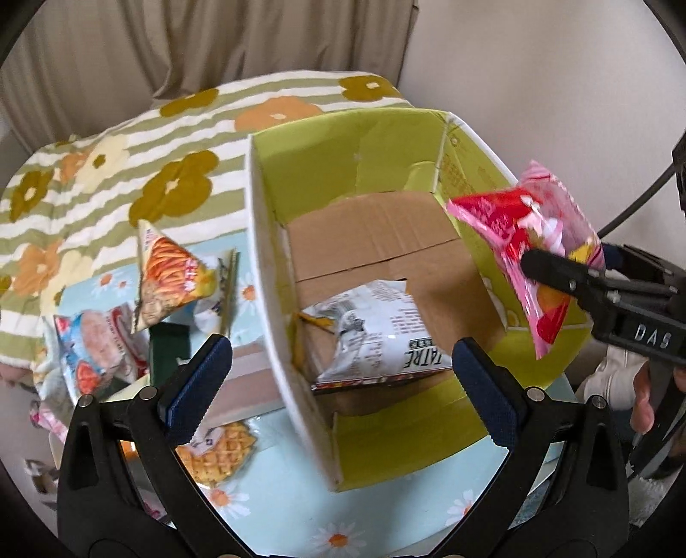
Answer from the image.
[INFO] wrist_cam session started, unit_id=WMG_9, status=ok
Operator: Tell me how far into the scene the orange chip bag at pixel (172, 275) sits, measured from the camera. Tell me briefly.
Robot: It's about 21.1cm away.
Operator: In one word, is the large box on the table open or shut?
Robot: Open
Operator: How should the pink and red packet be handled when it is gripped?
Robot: Gently, to avoid crushing its contents.
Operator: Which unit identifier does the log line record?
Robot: The identifier is WMG_9.
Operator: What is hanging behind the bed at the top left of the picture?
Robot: It is a beige curtain.
